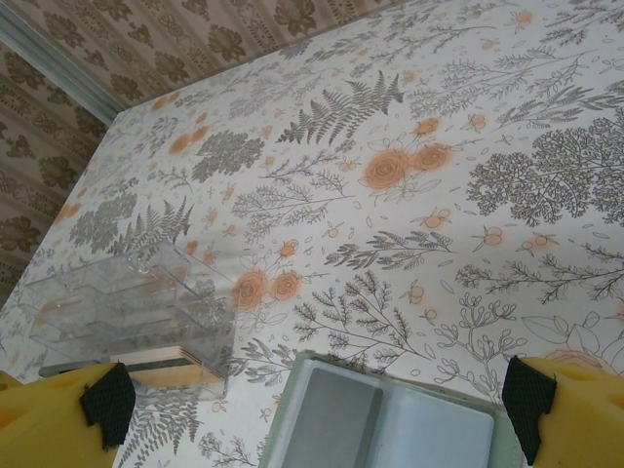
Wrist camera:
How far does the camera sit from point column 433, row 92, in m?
roughly 0.38 m
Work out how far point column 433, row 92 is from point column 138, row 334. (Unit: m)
roughly 0.36 m
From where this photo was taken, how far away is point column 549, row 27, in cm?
roughly 35 cm
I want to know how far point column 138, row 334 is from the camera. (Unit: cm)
roughly 33 cm
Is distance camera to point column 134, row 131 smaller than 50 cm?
no
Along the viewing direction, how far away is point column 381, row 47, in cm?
roughly 46 cm
